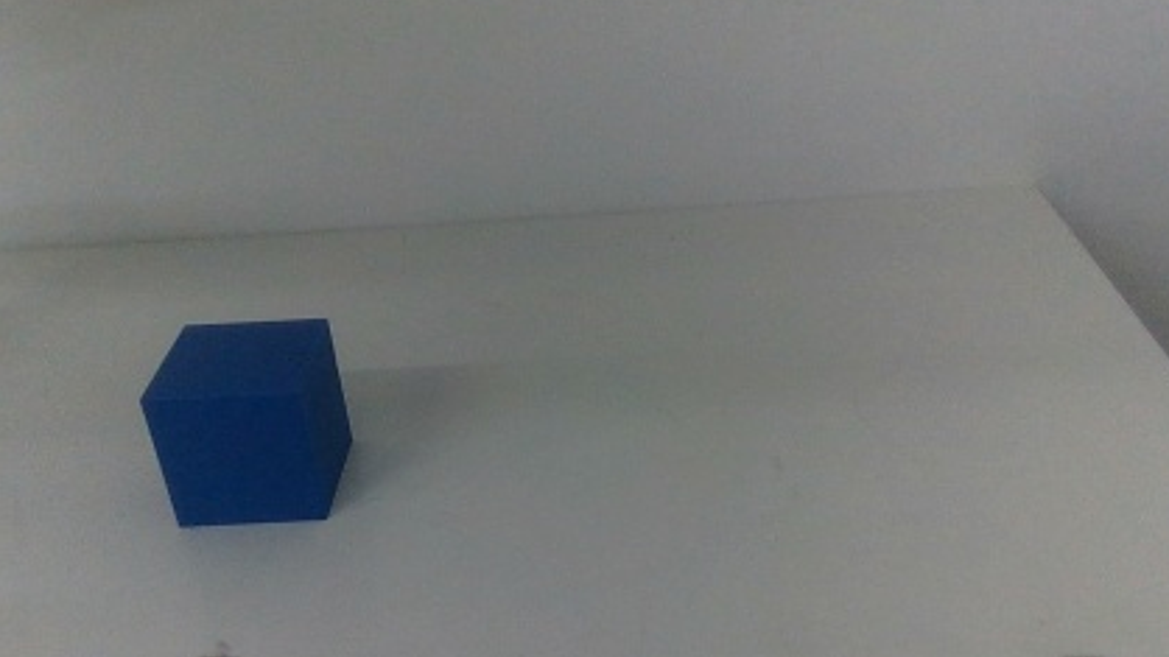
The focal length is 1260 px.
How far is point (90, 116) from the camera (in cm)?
60.7
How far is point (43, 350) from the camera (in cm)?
54.9
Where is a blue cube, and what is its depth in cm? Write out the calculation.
Pixel: (247, 415)
Edges: (241, 325), (251, 521)
Span in the image = sqrt((251 - 241)**2 + (521 - 325)**2) = 196 px
True span ~ 6.8 cm
Distance from the camera = focal length * true span / span in the image = 1260 * 6.8 / 196 = 43.7 cm
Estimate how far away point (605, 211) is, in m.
0.63
